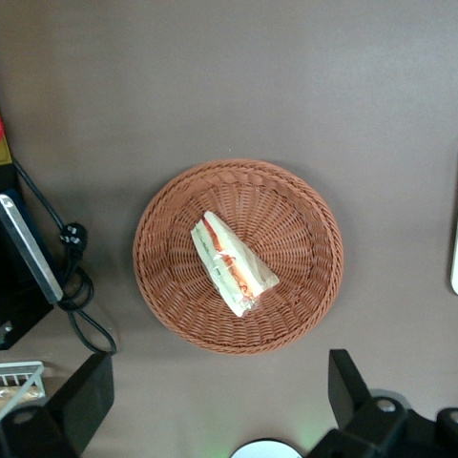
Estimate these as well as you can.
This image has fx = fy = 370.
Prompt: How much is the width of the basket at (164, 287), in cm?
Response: roughly 29.1 centimeters

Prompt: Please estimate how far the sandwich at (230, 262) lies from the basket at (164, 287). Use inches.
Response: 5.5 inches or so.

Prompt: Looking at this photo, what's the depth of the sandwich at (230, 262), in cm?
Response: Roughly 47.9 centimeters.

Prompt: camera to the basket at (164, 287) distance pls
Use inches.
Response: It's roughly 21.9 inches from the lens.

